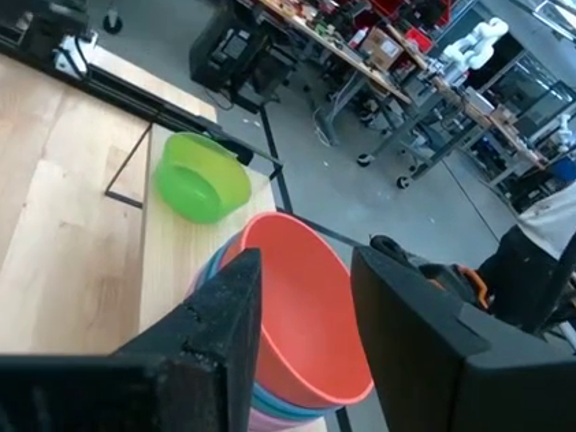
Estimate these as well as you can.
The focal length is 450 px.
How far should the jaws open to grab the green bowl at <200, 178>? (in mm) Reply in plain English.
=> To fit around the green bowl at <200, 178>, the fingers should spread 107 millimeters.
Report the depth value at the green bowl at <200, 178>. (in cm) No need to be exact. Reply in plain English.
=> The camera is separated from the green bowl at <200, 178> by 52 centimeters.
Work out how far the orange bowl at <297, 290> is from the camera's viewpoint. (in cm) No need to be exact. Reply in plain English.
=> The orange bowl at <297, 290> has a depth from the camera of 36 centimeters.
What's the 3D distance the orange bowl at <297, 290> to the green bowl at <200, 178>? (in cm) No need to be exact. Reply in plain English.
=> The green bowl at <200, 178> lies at a distance from the orange bowl at <297, 290> of about 21 centimeters.
